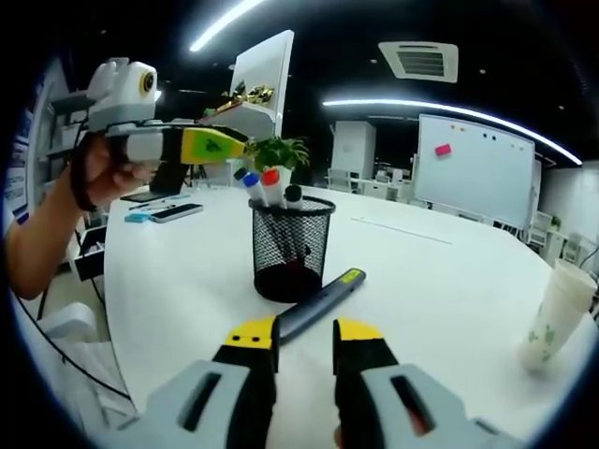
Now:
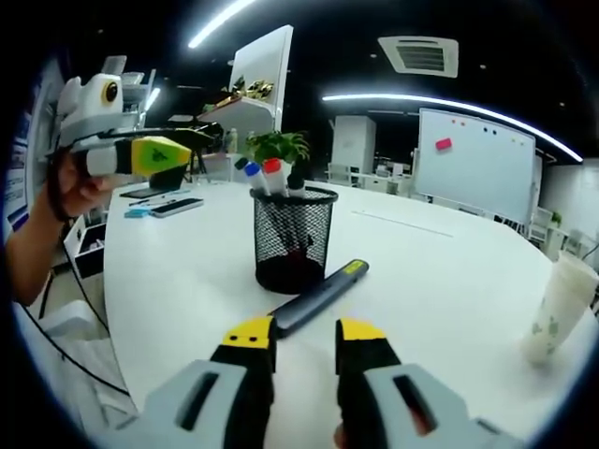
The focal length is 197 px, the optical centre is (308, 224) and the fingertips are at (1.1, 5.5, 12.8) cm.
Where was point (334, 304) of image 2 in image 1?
[331, 313]
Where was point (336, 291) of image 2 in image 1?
[333, 300]
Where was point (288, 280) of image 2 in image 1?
[286, 289]
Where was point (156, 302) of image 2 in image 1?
[157, 307]
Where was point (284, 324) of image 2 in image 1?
[283, 332]
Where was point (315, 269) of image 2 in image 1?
[313, 279]
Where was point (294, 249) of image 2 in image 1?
[291, 259]
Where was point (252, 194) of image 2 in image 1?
[250, 204]
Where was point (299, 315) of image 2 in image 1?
[297, 324]
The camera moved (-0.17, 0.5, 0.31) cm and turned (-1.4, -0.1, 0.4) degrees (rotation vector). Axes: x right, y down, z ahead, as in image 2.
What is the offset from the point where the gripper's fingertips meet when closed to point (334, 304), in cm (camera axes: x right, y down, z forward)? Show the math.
In image 1: (331, 313)
Lens distortion: small
Without the rotation = (331, 313) rotated by (1.4, 0.1, -0.4) degrees = (332, 307)
Shift in y = 307 - 304 = 3 px, too small to triangulate
Depth ~ 17.8 cm
Right of the camera ~ 2.5 cm
Down from the camera ~ 7.7 cm
From the fingertips = (right, down, depth) - fingertips = (2.5, 7.7, 17.8) - (1.1, 5.5, 12.8) = (1.4, 2.2, 5.0) cm
Would the fingertips close on that exact spot? no
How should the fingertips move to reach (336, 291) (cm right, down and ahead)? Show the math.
In image 1: (333, 300)
Lens distortion: small
Without the rotation = (333, 300) rotated by (1.4, 0.1, -0.4) degrees = (334, 294)
Shift in y = 294 - 291 = 3 px, too small to triangulate
Depth ~ 18.1 cm
Right of the camera ~ 2.7 cm
Down from the camera ~ 6.4 cm
From the fingertips = (right, down, depth) - fingertips = (2.7, 6.4, 18.1) - (1.1, 5.5, 12.8) = (1.6, 0.9, 5.3) cm
Would the fingertips close on that exact spot? no
